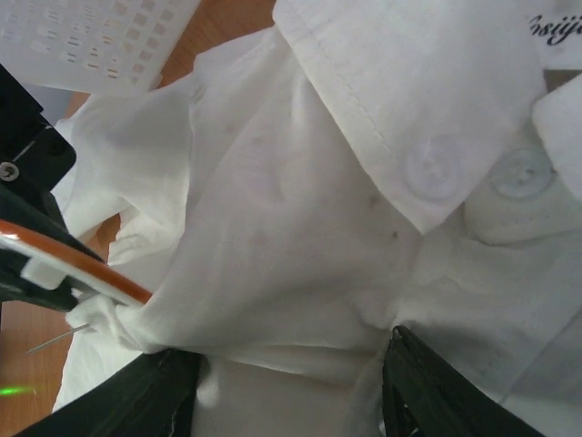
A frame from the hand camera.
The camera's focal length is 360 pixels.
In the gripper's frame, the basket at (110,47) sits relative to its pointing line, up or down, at 6.4 cm up.
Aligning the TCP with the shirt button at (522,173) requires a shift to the right.
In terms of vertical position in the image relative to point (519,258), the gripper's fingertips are further down.
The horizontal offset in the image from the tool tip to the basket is 12.1 cm to the left.
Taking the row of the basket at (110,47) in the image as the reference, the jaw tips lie below it.
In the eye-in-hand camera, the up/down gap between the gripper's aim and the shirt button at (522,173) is 4.2 cm up.
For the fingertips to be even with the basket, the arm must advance 18.2 cm.
